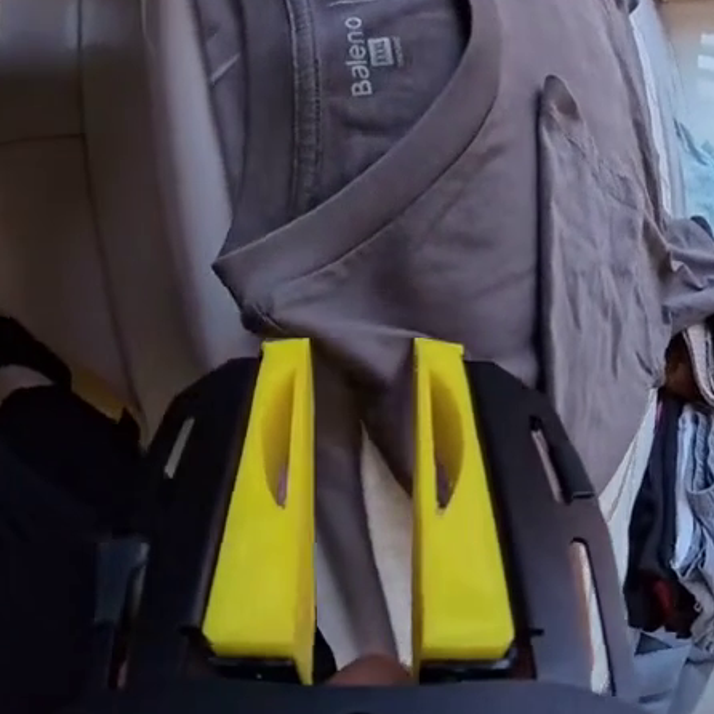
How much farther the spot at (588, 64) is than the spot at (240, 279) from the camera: 93 mm.
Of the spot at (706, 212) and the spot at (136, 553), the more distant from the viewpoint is the spot at (706, 212).
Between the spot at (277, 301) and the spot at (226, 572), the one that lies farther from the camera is the spot at (277, 301).
